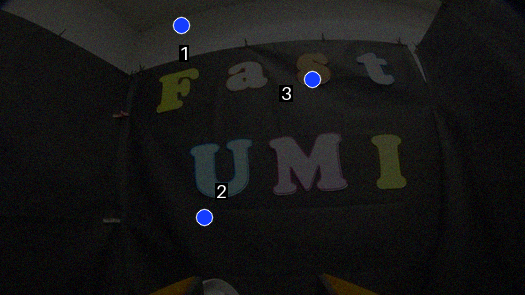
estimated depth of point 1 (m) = 2.20
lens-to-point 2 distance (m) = 1.01
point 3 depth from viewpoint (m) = 1.39
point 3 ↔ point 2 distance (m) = 1.12
